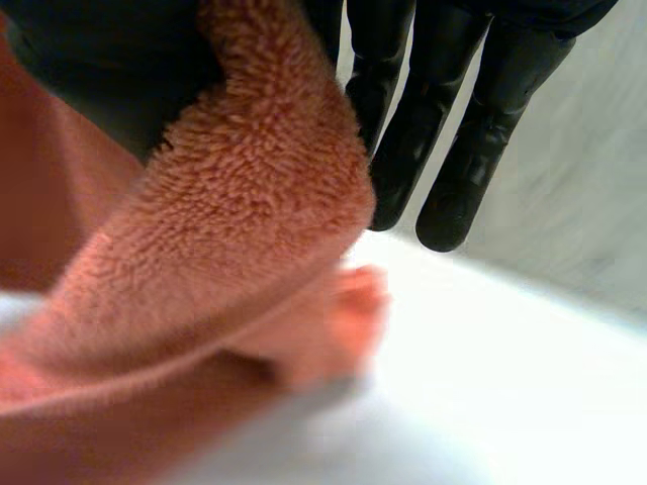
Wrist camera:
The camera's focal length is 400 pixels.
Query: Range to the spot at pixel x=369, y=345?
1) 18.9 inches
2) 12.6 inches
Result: 2
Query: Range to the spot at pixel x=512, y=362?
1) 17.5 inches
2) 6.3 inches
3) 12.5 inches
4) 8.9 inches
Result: 3
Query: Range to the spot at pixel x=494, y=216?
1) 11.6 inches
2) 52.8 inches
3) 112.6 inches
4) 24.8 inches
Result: 4
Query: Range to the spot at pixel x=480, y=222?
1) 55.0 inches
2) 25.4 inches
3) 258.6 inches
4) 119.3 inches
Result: 2
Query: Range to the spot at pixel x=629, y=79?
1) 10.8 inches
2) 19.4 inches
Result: 2
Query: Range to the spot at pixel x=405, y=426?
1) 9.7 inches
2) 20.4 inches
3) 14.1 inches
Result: 1
